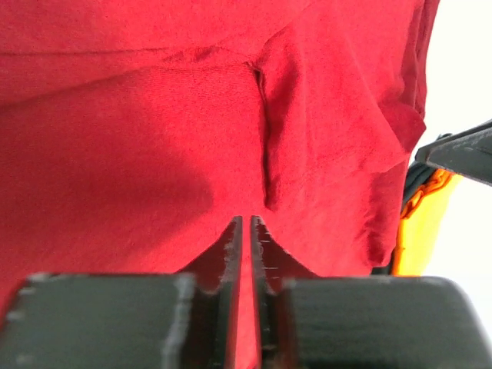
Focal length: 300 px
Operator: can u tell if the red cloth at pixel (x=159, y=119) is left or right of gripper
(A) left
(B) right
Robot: A
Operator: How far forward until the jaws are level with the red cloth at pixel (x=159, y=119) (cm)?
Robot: 1.6 cm
